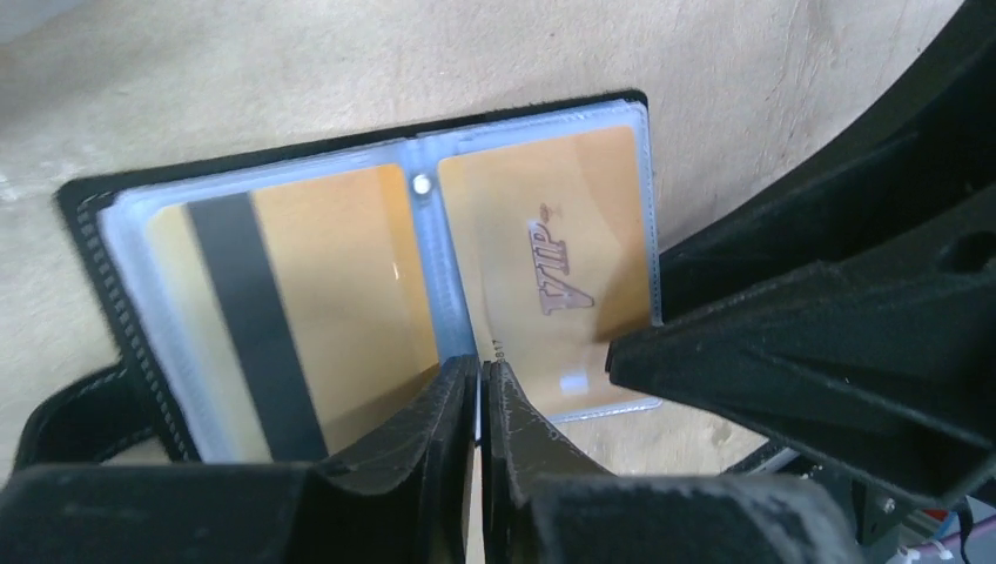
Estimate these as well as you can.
How far to the left or right of where the gripper is pointing is the strap at x=88, y=422?
Answer: 8.9 centimetres to the left
